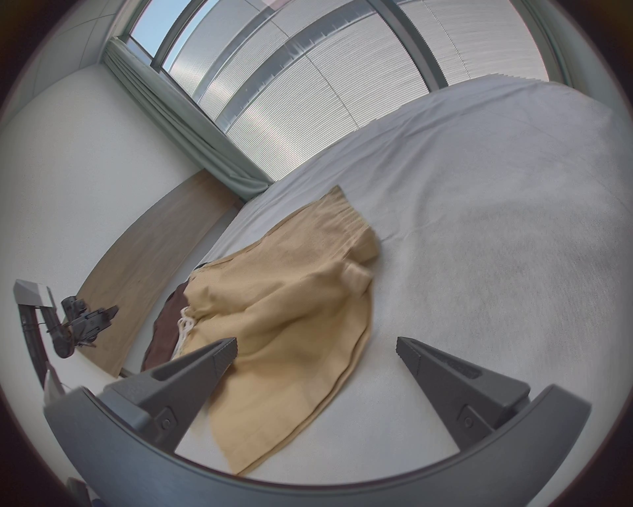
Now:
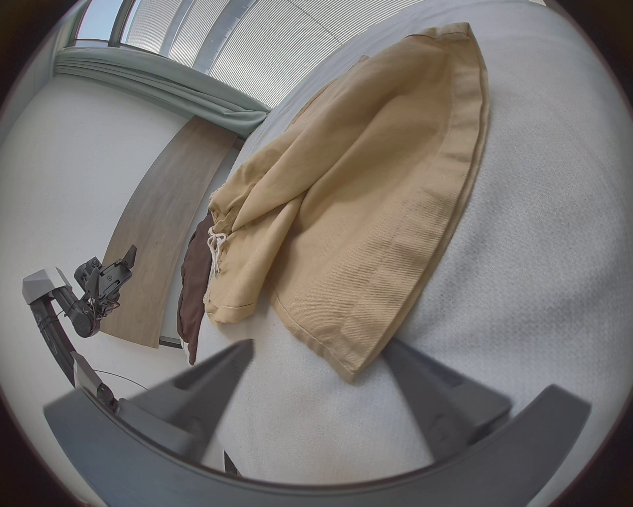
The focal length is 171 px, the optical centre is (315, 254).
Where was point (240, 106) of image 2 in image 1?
[247, 172]
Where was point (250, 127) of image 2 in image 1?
[251, 194]
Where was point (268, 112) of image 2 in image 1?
[269, 185]
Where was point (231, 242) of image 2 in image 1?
[196, 332]
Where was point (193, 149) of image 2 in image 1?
[195, 201]
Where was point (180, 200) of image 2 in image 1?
[170, 247]
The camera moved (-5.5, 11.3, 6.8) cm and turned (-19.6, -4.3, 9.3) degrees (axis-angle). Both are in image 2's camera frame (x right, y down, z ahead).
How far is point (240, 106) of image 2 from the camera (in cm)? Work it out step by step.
In image 1: (247, 172)
Lens distortion: too large to triangulate
Depth ~ 88.2 cm
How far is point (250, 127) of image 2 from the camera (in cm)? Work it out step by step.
In image 1: (251, 194)
Lens distortion: too large to triangulate
Depth ~ 97.9 cm
